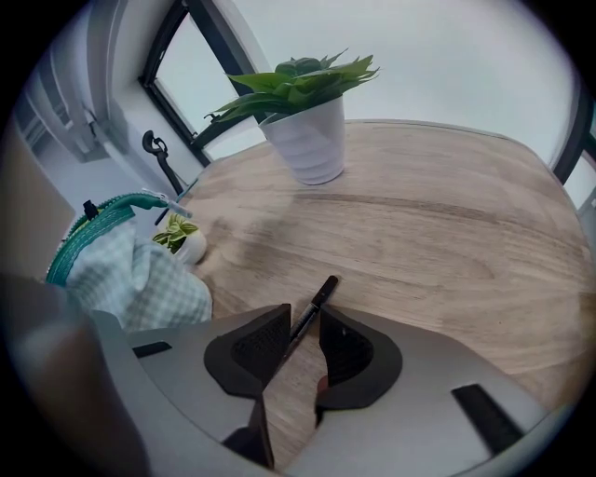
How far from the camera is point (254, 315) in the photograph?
8.5 centimetres

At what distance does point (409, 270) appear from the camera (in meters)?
0.096

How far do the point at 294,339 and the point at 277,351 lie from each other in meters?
0.019

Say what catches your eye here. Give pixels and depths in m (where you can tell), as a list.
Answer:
- black pen (314, 306): 0.117 m
- pouch (130, 269)
- white pot (312, 144): 0.134 m

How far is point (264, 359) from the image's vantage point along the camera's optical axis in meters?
0.070

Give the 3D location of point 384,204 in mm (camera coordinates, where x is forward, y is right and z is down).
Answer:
(136, 84, -34)

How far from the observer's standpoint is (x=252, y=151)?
0.430 meters

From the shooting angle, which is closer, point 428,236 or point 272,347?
point 272,347

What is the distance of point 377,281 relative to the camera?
0.102 m

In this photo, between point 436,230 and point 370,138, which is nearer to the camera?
point 436,230

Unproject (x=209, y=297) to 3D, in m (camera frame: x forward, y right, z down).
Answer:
(0.144, -0.115, 0.074)

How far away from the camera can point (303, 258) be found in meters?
0.137

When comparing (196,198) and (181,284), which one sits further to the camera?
(196,198)

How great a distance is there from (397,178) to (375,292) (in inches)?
5.46

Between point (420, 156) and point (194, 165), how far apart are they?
158.7cm

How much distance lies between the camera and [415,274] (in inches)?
3.63

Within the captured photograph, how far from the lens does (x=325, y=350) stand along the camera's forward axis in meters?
0.089

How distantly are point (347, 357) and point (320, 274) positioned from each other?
68 mm
